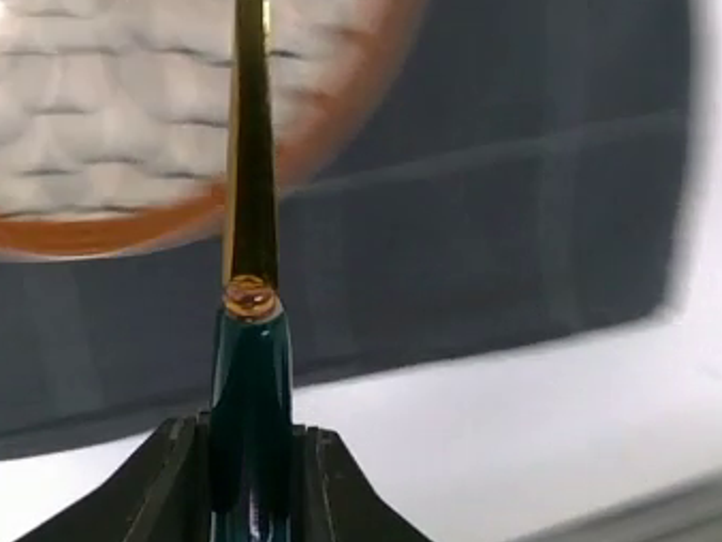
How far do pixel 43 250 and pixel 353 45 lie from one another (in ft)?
0.365

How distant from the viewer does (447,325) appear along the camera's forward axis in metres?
0.332

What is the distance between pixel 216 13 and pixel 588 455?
0.842ft

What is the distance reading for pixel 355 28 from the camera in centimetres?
26.2

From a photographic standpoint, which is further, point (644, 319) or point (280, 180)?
point (644, 319)

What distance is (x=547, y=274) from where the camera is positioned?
1.124ft

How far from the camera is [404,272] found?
1.038ft

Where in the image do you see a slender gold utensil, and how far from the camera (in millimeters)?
(253,365), 128 millimeters

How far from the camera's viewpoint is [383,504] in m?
0.102

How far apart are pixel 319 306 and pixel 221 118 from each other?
7.8 cm

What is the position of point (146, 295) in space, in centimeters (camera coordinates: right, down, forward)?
(-7.4, 0.8, 28.3)

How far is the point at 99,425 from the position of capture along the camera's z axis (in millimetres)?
291

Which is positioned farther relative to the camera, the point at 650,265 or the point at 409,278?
the point at 650,265

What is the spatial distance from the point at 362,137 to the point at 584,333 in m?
0.134

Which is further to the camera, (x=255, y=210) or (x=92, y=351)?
(x=92, y=351)

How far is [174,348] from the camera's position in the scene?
0.958 ft

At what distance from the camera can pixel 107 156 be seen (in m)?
0.258

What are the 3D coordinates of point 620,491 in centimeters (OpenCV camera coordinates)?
(12.4, 10.7, 40.7)
